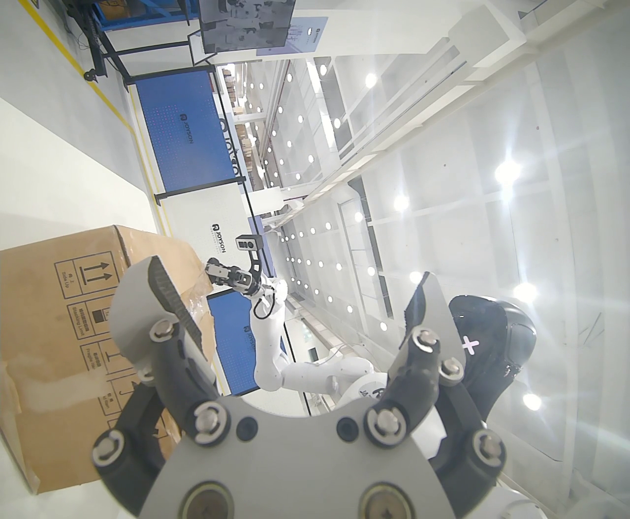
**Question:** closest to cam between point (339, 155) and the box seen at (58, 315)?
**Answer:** box seen at (58, 315)

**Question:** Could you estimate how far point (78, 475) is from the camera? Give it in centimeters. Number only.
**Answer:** 19.0

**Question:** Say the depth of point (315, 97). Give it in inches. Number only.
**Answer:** 206.7

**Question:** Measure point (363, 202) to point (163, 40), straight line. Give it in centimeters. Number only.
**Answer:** 453.3

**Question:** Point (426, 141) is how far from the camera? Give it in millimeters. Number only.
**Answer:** 3869

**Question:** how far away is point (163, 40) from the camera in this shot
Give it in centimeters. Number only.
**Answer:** 250.6

